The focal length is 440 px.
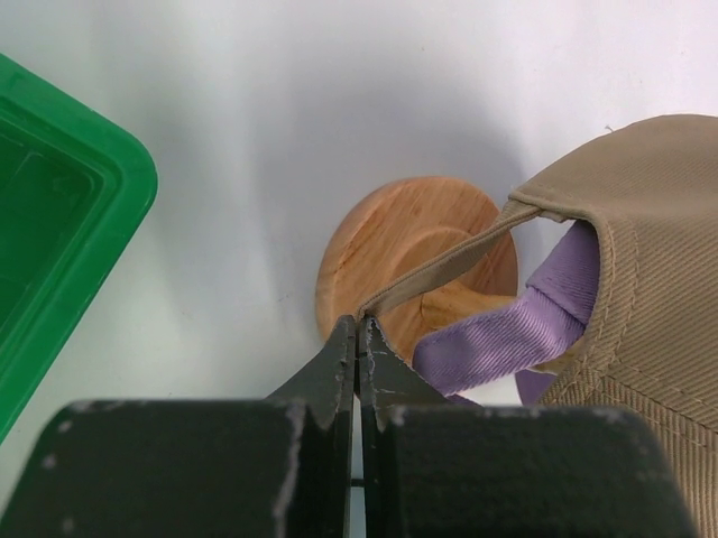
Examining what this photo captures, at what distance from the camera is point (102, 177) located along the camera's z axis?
0.515 ft

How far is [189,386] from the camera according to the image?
23.9 cm

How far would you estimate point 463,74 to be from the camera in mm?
291

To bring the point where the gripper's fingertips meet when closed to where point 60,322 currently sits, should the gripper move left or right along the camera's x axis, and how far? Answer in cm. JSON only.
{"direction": "left", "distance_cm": 10.5}

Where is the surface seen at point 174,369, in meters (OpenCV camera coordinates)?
(-0.101, 0.052, 0.234)

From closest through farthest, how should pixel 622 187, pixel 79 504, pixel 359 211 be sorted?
pixel 79 504 < pixel 622 187 < pixel 359 211

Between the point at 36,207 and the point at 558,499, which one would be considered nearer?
the point at 558,499

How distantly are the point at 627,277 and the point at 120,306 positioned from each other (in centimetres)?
21.7

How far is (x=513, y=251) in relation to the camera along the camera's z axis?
0.291 m

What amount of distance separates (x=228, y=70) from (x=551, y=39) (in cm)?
24.3

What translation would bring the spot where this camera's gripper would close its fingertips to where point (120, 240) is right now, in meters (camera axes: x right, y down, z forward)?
(-0.086, -0.029, 0.009)

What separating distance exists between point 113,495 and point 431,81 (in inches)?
11.49

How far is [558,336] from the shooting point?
0.135m

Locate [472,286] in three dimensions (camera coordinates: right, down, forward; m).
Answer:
(0.070, 0.009, 0.278)

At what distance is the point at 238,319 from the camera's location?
0.246 metres

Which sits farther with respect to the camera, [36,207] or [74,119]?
[36,207]

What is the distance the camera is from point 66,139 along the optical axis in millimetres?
149

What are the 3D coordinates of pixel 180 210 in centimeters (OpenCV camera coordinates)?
(-9.3, -3.2, 22.1)

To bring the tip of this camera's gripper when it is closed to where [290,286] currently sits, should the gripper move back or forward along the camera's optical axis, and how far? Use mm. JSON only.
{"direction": "forward", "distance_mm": 108}

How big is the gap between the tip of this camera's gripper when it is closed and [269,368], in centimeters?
12.9

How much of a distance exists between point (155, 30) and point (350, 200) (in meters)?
0.130

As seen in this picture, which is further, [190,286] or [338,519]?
[190,286]

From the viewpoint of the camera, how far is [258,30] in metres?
0.224

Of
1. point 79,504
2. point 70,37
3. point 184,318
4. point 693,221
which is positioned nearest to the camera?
point 79,504

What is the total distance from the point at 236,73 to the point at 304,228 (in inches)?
3.48

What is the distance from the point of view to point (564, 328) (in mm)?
135

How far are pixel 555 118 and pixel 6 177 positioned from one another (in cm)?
35.0
